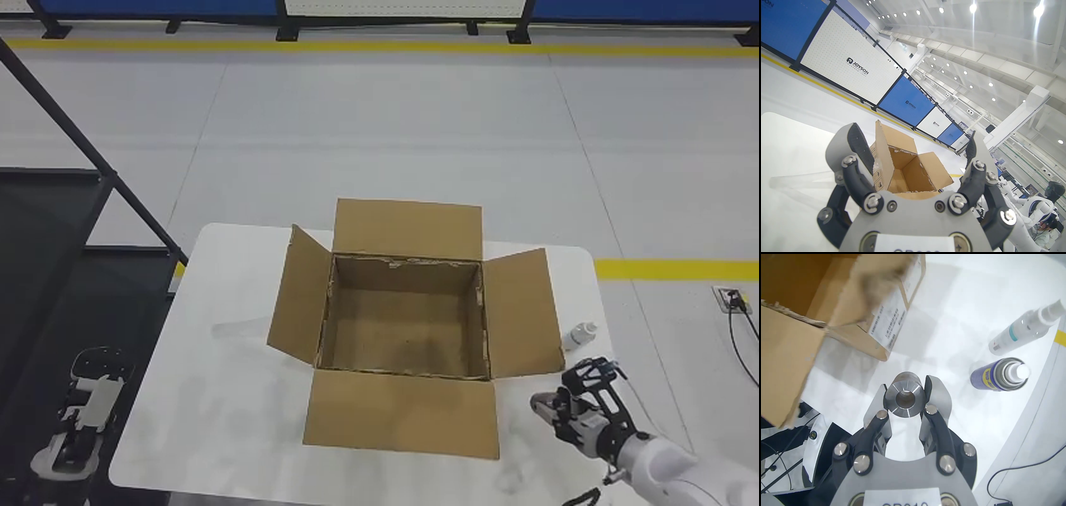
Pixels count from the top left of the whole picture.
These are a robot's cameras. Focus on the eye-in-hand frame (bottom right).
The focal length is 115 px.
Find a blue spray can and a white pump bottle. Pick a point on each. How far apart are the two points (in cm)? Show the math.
Blue spray can: at (997, 375), depth ≈ 14.1 cm
White pump bottle: at (1020, 330), depth ≈ 13.9 cm
Offset across the image ≈ 7.2 cm
Depth offset = 14.1 - 13.9 = 0.2 cm
Distance = √(offset across the image² + depth offset²) = √(7.2² + 0.2²) = 7.2 cm
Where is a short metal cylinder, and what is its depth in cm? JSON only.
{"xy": [905, 386], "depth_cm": 10.5}
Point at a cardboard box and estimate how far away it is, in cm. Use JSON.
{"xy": [790, 349], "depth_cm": 12.1}
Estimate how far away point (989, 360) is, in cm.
22.2
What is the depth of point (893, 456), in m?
0.272
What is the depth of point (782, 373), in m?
0.120
